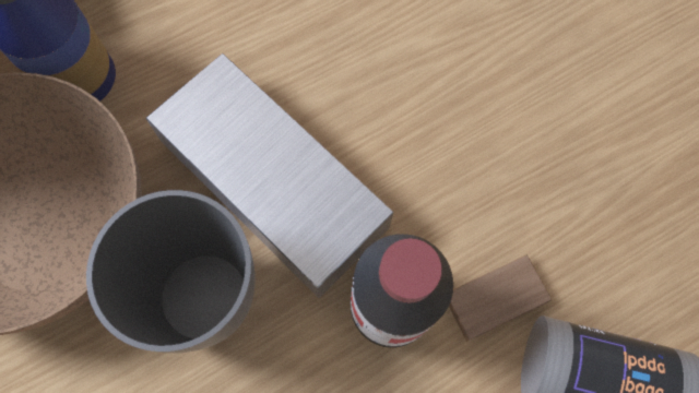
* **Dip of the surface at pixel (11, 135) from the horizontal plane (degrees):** 47 deg
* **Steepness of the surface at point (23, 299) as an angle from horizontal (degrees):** 41 deg
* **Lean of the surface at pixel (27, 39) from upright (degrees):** 30 deg
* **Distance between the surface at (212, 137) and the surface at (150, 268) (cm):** 9.4 centimeters
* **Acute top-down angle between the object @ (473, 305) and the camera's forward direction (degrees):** 62 deg
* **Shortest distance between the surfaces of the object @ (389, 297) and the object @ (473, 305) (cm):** 0.9 centimeters
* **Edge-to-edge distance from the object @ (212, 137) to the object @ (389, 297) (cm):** 1.1 centimeters
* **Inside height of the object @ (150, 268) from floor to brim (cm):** 9.7 centimeters
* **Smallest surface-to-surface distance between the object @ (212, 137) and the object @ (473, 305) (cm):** 5.8 centimeters
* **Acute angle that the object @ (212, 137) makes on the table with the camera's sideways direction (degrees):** 44 deg
